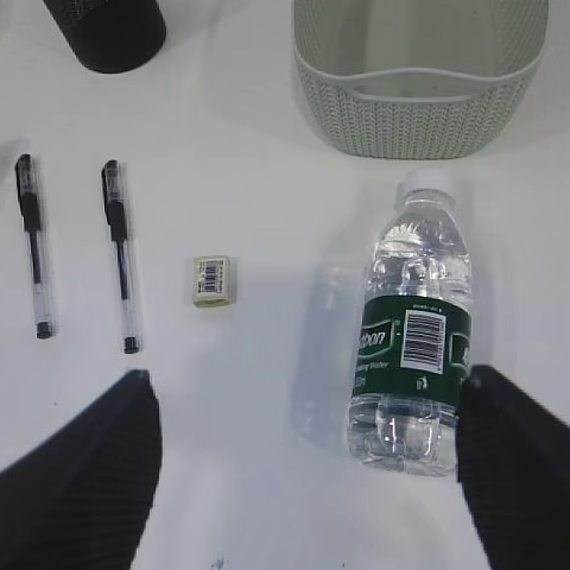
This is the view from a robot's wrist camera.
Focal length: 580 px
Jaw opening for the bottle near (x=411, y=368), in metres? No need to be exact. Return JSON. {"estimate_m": 0.06}
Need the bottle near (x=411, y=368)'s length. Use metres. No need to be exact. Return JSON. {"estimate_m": 0.18}
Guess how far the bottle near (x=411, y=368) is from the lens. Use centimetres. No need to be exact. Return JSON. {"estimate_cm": 29}
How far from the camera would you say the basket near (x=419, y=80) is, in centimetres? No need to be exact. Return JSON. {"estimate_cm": 32}
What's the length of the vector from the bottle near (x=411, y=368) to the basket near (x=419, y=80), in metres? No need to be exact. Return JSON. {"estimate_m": 0.16}
